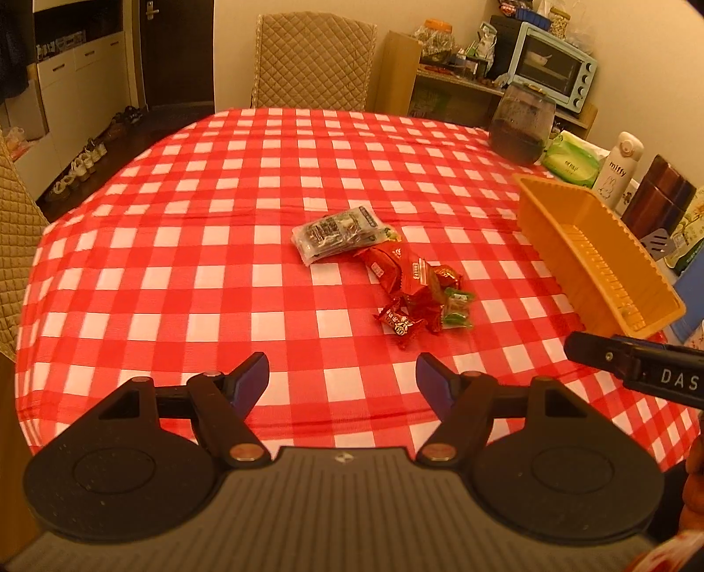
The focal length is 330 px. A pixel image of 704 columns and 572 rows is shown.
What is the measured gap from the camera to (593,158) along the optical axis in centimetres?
53.7

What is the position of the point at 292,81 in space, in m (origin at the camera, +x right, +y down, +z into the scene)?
(-0.181, -0.709, 1.024)

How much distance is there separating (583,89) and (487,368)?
1.485 m

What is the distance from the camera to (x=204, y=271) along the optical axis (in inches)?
11.52

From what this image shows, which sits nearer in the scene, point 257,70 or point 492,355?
point 492,355

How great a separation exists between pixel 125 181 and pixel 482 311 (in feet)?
1.588

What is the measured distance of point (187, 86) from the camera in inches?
93.38

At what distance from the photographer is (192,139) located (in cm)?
47.4

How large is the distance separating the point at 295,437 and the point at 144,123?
9.794 ft

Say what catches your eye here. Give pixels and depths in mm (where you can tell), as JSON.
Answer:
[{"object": "dark lidded jar", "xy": [522, 126], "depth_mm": 524}, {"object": "tissue pack", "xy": [572, 161], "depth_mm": 571}, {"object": "clear dark packet", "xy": [337, 233]}, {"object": "orange plastic tray", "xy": [607, 273], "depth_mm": 382}, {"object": "white flask", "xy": [618, 161]}]

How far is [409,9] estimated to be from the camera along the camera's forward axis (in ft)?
3.297

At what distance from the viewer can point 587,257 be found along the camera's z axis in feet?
1.316

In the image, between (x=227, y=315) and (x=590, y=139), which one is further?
(x=590, y=139)

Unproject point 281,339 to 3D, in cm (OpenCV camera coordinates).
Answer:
(-4.9, 4.9, 25.7)

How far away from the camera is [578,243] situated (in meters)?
0.422

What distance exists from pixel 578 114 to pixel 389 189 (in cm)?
137.0

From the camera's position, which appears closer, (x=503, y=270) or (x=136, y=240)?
(x=136, y=240)

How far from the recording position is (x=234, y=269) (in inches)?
11.80
